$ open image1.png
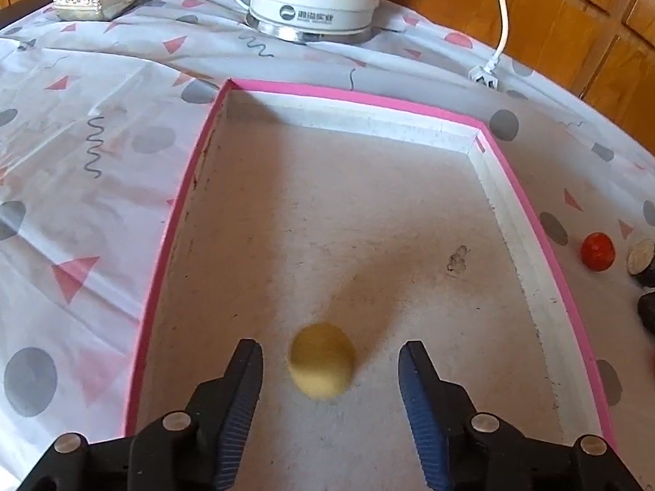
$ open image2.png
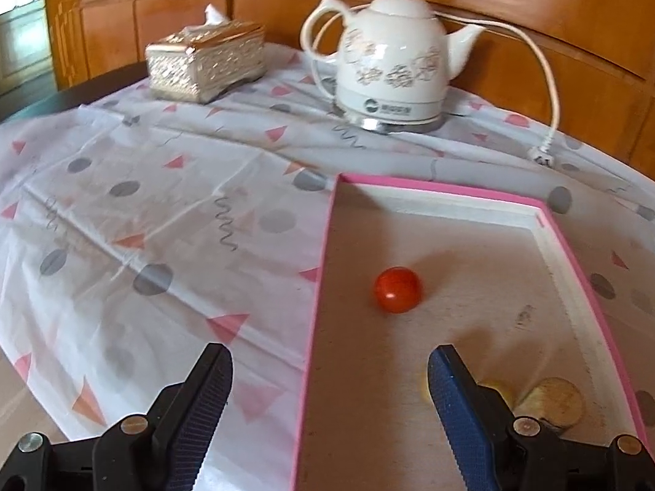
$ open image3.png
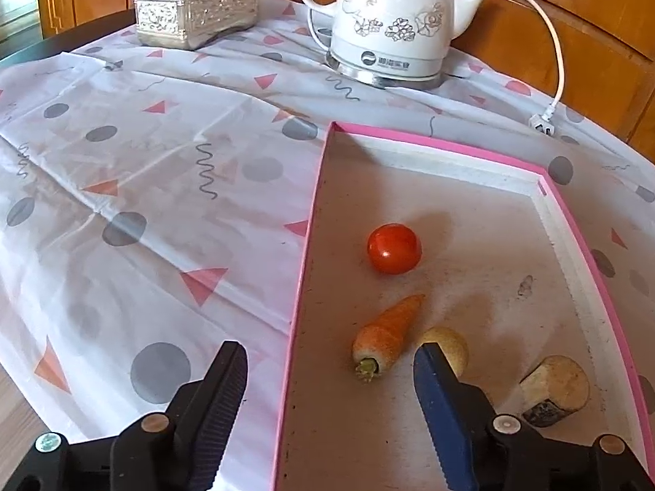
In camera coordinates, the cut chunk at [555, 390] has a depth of 15 centimeters.
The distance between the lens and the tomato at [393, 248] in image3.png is 20 centimeters.
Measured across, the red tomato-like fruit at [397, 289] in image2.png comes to 3 centimeters.
